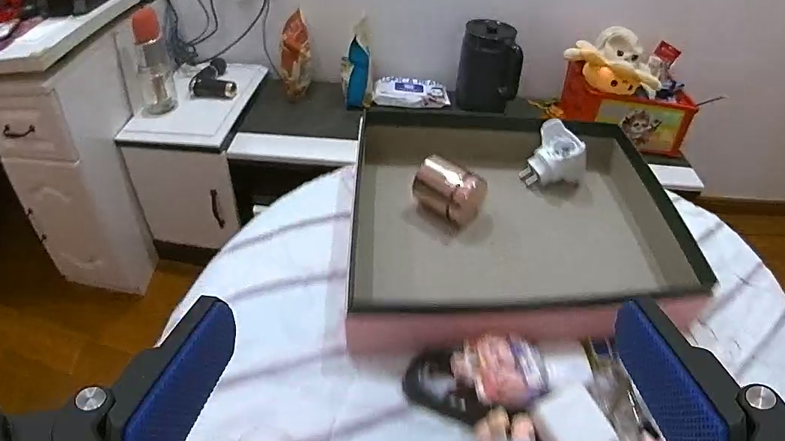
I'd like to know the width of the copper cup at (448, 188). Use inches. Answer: 2.6
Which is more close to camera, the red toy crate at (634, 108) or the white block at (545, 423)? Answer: white block
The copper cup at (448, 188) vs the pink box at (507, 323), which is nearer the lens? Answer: pink box
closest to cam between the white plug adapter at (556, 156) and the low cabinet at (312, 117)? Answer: white plug adapter
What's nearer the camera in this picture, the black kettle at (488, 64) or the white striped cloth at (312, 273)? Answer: white striped cloth
